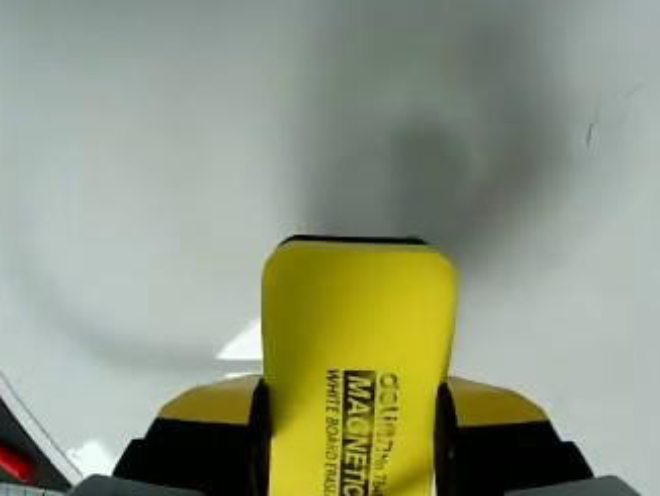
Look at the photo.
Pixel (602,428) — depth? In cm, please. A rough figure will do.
roughly 18 cm
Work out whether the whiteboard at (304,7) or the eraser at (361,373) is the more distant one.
the whiteboard
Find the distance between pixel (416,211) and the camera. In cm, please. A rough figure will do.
roughly 16 cm
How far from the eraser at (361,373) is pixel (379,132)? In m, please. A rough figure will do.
roughly 0.10 m
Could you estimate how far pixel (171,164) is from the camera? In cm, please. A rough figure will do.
roughly 17 cm
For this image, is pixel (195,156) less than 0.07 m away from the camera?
no
